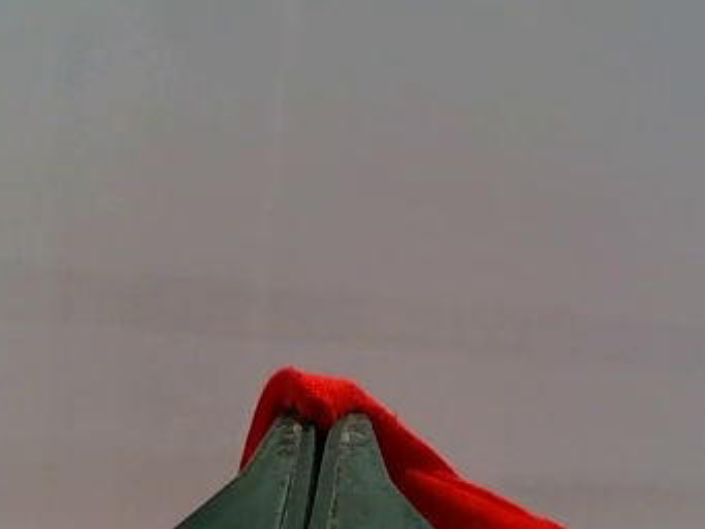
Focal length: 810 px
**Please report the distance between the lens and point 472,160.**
30 inches

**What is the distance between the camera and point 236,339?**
30 inches

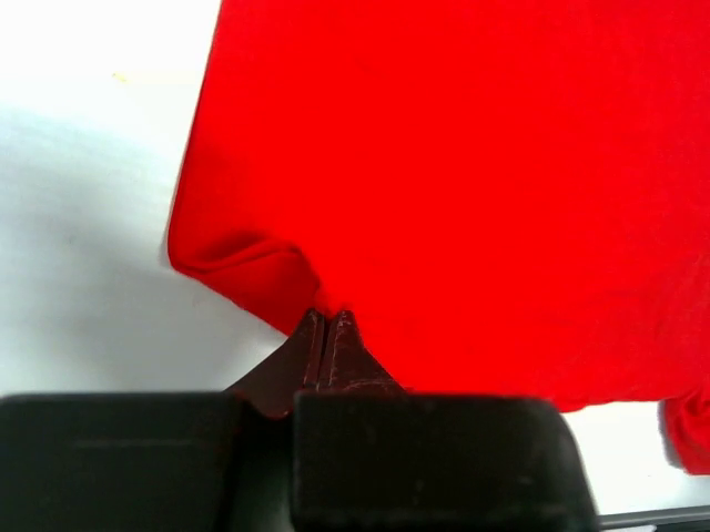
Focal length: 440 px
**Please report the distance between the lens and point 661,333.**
12 inches

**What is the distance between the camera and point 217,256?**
6 inches

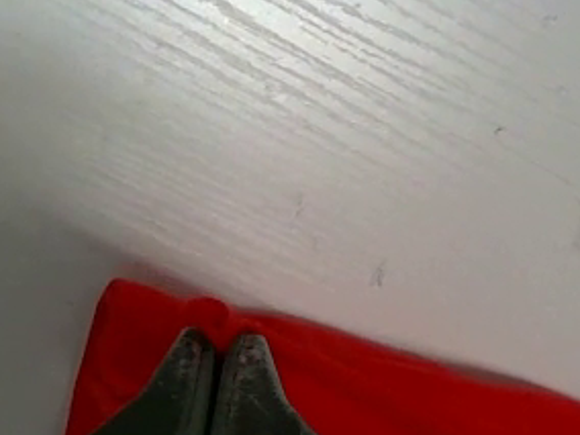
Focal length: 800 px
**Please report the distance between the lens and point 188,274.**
8 inches

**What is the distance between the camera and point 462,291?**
9 inches

